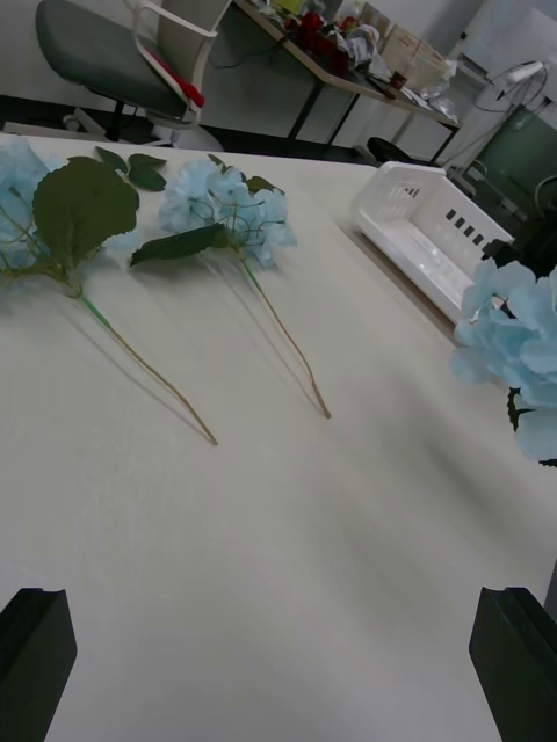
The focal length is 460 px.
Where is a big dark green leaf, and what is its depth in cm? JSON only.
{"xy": [215, 235], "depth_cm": 46.3}
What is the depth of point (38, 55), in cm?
178.6
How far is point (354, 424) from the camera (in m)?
0.471
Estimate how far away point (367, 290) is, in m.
0.679
